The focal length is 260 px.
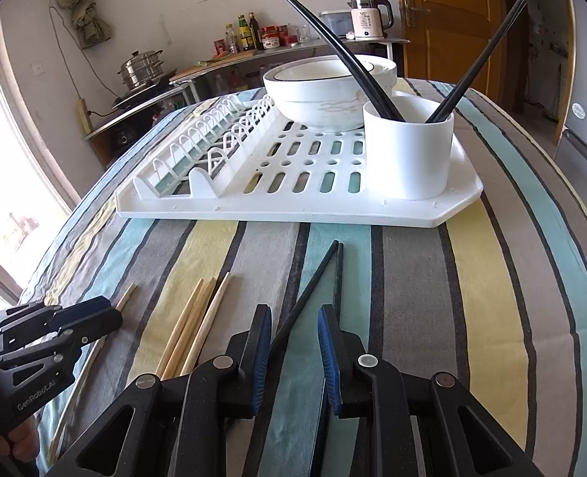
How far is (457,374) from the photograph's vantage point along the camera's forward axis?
3.96 inches

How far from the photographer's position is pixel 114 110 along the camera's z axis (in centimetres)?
122.0

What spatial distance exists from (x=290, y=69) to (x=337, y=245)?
254 mm

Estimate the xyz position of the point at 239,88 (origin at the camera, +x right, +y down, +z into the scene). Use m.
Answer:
(-0.319, -0.904, 1.326)

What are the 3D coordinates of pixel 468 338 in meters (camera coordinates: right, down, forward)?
(0.099, 0.055, 0.112)

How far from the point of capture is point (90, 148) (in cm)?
111.3

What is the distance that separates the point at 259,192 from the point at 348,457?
0.201m

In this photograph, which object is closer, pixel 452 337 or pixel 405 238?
pixel 452 337

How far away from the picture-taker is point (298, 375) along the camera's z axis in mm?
120

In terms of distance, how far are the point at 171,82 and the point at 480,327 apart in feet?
4.595

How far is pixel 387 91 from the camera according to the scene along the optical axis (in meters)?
0.220

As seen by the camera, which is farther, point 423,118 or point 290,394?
point 423,118

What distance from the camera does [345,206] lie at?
0.180m

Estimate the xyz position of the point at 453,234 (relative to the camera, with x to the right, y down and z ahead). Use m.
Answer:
(0.116, -0.004, 0.160)

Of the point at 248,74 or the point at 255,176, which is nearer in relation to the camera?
the point at 255,176

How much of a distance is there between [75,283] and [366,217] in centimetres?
29.6

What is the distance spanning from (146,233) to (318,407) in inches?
8.56

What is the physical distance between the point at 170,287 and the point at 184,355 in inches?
2.25

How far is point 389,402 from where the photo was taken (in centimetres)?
5.6

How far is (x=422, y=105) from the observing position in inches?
6.51

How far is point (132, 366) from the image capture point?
13.4cm

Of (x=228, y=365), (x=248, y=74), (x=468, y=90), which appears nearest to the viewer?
(x=228, y=365)

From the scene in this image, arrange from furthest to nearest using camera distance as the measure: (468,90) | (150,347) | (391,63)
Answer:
1. (468,90)
2. (391,63)
3. (150,347)
